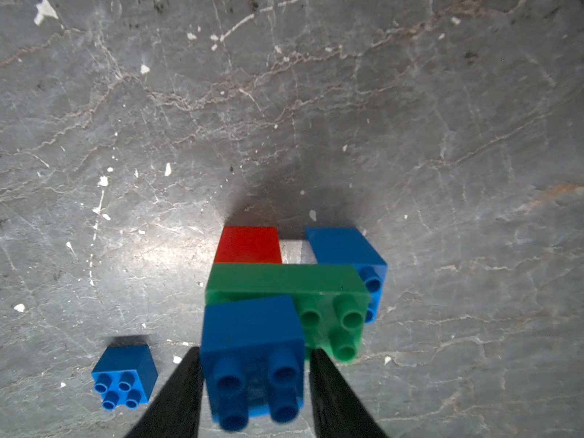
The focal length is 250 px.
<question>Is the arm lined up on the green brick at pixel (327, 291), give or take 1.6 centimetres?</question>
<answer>nope</answer>
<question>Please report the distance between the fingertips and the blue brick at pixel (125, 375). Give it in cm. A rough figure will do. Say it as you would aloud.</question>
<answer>twelve centimetres</answer>
